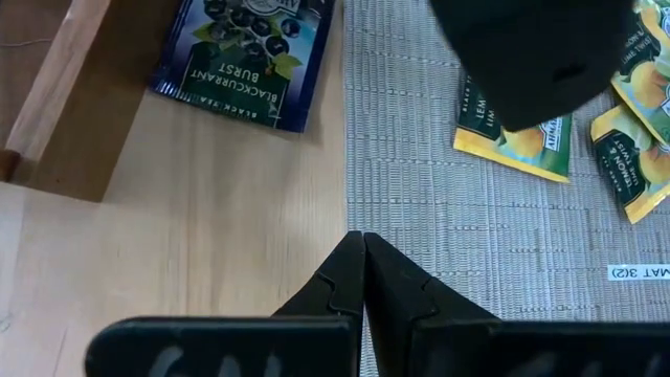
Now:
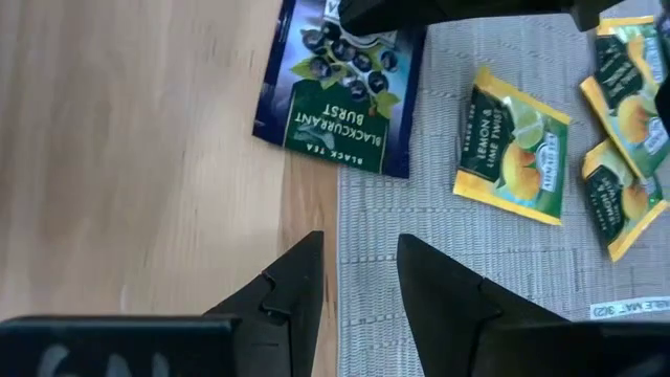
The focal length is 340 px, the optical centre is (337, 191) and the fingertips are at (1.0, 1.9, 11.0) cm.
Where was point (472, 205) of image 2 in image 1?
[474, 161]
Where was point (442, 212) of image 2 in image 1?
[443, 165]
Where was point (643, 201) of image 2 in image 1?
[665, 166]
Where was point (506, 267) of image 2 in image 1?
[511, 220]
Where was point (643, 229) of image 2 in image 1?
[668, 195]
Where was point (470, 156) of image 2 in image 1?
[469, 116]
